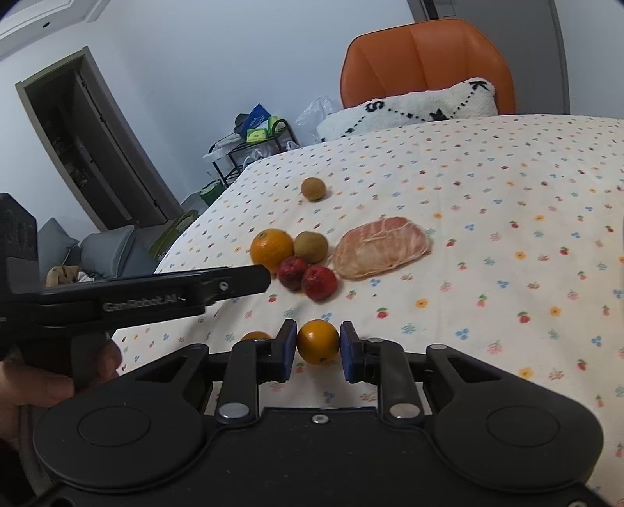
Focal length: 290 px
Prompt: Hey, quick one: is the peeled pomelo segment or the red fruit at (319, 284) the smaller object in real life? Format: JSON
Response: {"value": "red fruit"}

Prompt: With the peeled pomelo segment as the destination, does the small brown fruit at (312, 187) travel closer to the camera or farther from the camera? Format: JSON
Response: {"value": "closer"}

Prompt: From the red fruit at (319, 284), in which camera directions and by how much does the small brown fruit at (312, 187) lie? Left/right, up/down, forward/back please. Report lengths in centimetres. Roughly is fine. Count right and down and forward as positive. Format: JSON
Response: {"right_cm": -1, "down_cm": -9, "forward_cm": 11}

